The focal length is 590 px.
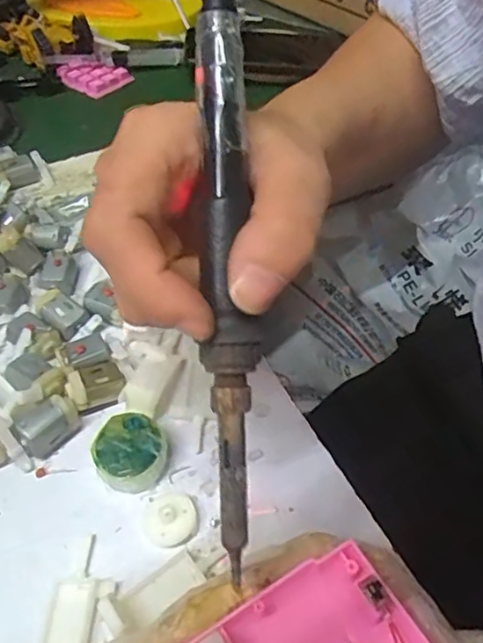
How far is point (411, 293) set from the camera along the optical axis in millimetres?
814

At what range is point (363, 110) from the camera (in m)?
0.291

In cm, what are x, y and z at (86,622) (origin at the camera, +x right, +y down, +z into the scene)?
(-6.0, 11.7, 23.8)

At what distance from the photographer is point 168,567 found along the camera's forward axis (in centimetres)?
25.2

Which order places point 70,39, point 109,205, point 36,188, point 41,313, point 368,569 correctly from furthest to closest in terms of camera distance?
1. point 70,39
2. point 36,188
3. point 41,313
4. point 368,569
5. point 109,205

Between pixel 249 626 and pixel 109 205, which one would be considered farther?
pixel 249 626

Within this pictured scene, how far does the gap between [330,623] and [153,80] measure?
48.3 cm

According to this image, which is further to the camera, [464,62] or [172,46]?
[172,46]

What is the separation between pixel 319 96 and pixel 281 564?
0.671ft

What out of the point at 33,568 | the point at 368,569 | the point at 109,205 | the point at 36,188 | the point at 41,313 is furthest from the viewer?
the point at 36,188

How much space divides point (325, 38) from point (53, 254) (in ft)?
1.405

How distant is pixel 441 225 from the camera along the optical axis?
2.495 feet

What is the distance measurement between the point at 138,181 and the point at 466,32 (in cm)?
21.5

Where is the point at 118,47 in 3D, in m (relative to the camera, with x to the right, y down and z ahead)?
(-0.115, -0.255, 0.535)

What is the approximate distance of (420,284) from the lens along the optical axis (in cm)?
80.8

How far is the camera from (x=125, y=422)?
282 millimetres

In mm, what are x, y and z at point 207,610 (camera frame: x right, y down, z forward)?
(-12, 97, 206)

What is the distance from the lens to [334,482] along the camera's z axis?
28.2cm

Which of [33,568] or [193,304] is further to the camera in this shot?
[33,568]

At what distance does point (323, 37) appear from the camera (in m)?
0.621

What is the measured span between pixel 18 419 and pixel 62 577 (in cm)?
7.3

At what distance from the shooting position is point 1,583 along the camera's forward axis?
0.249 metres

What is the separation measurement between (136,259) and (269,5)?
0.587 m
